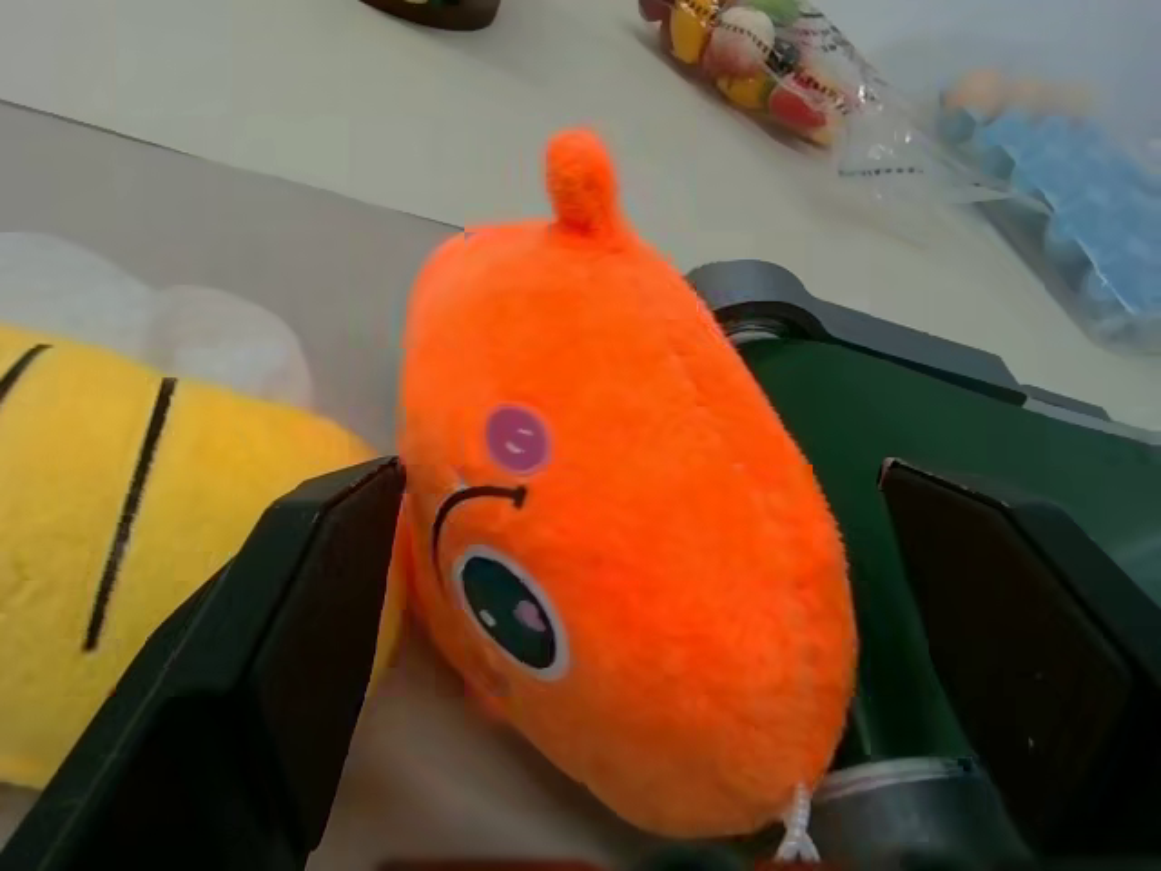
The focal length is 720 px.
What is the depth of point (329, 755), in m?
0.076
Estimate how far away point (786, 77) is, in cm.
40.4
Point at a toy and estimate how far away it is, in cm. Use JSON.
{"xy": [615, 563], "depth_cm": 8.9}
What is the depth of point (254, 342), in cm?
14.8
